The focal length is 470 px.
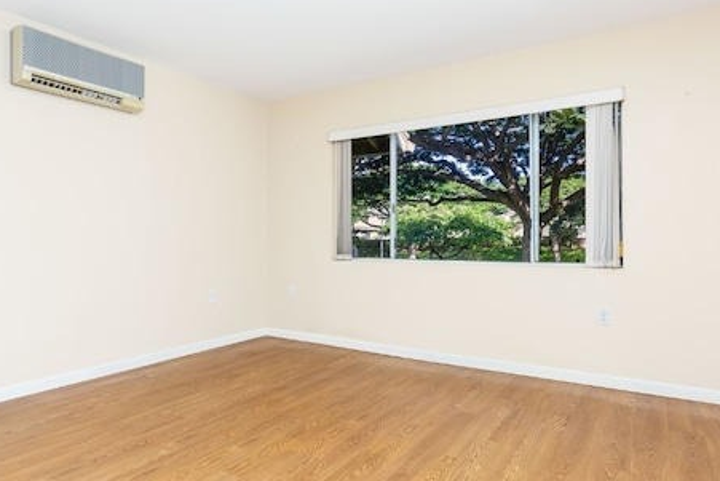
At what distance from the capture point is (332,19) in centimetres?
313

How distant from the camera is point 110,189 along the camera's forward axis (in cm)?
366

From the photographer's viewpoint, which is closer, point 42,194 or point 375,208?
point 42,194

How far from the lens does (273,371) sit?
3700mm

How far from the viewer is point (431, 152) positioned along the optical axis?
413 centimetres

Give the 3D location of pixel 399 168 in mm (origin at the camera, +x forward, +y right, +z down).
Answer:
(4313, 369, -666)

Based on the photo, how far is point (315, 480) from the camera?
6.62 ft

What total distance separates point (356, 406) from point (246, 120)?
3.20 meters

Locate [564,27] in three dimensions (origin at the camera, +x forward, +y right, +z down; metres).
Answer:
(3.22, 1.42, -1.47)

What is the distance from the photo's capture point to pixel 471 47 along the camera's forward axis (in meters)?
3.57

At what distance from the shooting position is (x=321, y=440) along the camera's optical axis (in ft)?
7.97

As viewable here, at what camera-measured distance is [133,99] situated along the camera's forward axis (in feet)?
11.9

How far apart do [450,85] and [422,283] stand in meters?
1.71

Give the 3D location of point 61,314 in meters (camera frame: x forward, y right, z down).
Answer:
(3.35, -2.13, 0.52)

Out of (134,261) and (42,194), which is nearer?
(42,194)

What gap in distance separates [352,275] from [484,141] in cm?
173

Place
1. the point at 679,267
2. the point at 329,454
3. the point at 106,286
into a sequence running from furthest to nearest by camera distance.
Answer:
the point at 106,286
the point at 679,267
the point at 329,454

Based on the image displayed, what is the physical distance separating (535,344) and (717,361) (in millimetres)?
1098

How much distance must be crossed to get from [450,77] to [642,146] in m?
1.57

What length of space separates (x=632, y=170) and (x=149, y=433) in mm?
3407

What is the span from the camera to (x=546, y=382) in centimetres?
338

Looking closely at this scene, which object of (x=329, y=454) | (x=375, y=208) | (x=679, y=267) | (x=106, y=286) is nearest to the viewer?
(x=329, y=454)

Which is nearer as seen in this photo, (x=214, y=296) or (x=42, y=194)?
(x=42, y=194)
